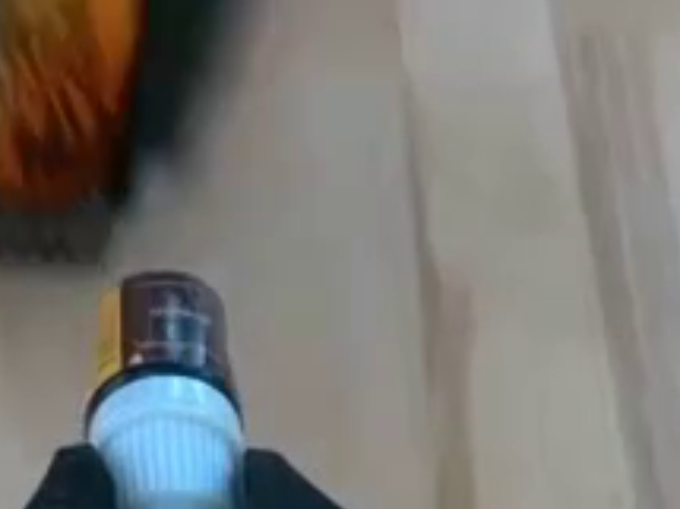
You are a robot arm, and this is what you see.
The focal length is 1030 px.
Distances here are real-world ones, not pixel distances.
Question: how far away is the point at 510,475 from the point at 181,422
Round it. Tell me briefly.
Answer: approx 18 centimetres

Question: Is the distance from the camera to the point at 121,466 greater than the distance to the point at 96,156?
Answer: no

Question: Please determine whether the point at 618,191 is closer to the camera than the point at 181,422.
Answer: no

Question: Which is farther from the spot the photo was taken from, the tiny bottle at pixel 166,415 or the point at 308,219? Answer in a sentence.
Answer: I think the point at 308,219.

Question: How far away does the point at 542,412 sit from the point where this was shot? Round it. Answer in a sentence.
Answer: The camera is 28 centimetres from the point at 542,412.

Question: What's the depth to the point at 510,475? Round it. Answer in a sentence.
Answer: That's 27 centimetres.

